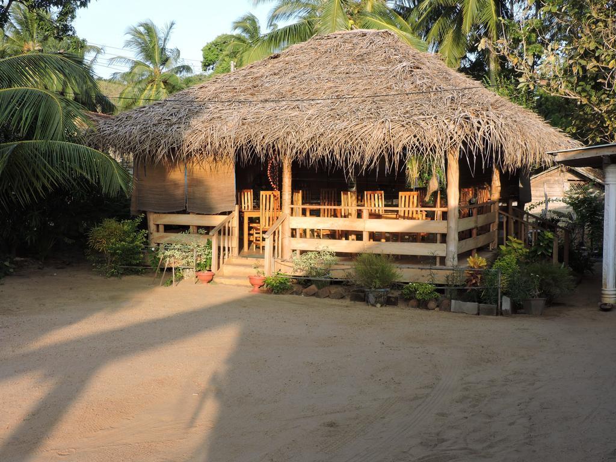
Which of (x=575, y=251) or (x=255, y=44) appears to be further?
(x=255, y=44)

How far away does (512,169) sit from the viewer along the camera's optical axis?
1188cm

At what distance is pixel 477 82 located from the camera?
12203mm

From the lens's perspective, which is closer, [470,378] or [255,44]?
[470,378]

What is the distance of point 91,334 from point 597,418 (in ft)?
18.3

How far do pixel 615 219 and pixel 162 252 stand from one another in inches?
295

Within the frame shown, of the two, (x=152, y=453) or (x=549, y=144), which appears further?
(x=549, y=144)

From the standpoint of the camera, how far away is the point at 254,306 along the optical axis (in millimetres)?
9016

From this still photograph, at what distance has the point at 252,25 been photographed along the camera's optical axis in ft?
98.6

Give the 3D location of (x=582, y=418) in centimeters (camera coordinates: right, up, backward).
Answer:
(216, -148, -479)

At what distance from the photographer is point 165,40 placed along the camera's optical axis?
101ft

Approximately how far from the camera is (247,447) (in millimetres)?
4336

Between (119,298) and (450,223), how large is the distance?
212 inches

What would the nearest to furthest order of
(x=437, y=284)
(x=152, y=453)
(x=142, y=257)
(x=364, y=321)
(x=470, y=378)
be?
(x=152, y=453)
(x=470, y=378)
(x=364, y=321)
(x=437, y=284)
(x=142, y=257)

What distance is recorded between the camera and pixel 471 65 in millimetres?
24234

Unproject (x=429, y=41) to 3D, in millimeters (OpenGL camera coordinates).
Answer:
(4336, 6789, -21750)

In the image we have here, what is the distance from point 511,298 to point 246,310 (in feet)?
12.5

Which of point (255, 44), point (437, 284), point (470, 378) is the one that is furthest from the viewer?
point (255, 44)

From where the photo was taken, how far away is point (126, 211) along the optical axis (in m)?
13.4

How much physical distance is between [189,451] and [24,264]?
917cm

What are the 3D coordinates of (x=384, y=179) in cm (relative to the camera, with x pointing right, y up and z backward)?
(174, 117, -1387)

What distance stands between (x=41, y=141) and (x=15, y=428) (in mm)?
6137

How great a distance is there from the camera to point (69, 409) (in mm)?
4992
